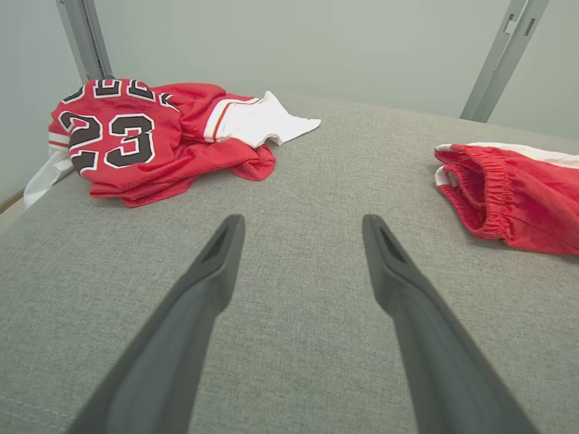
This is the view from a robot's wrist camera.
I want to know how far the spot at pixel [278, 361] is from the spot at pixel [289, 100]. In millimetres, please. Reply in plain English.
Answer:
Best guess: 385mm.
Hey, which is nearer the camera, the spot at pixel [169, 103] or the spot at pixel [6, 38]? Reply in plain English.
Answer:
The nearer one is the spot at pixel [169, 103].
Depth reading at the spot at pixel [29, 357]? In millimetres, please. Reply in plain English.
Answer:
Around 184mm.
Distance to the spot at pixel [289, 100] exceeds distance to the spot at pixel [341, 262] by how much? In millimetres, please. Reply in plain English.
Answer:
The spot at pixel [289, 100] sits 226mm further back.
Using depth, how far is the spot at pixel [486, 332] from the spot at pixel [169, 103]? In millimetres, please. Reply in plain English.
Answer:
Looks like 352mm.
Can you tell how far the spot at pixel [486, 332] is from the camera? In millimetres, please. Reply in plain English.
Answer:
Maybe 202mm.
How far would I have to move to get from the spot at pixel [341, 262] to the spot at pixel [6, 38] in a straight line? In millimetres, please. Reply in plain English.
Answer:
My estimate is 709mm.
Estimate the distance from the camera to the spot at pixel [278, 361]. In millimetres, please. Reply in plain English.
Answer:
I'd say 187mm.
